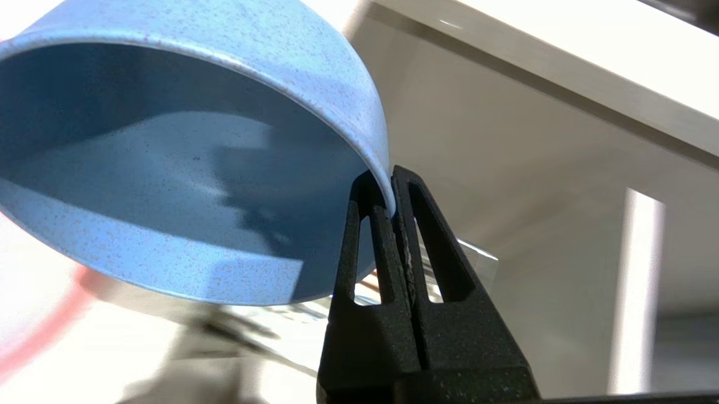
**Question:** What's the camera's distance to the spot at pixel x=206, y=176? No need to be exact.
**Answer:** 18 centimeters

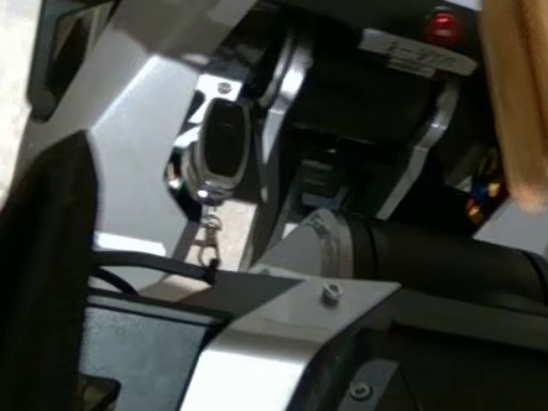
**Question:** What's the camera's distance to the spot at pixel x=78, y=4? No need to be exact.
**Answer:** 62 centimeters

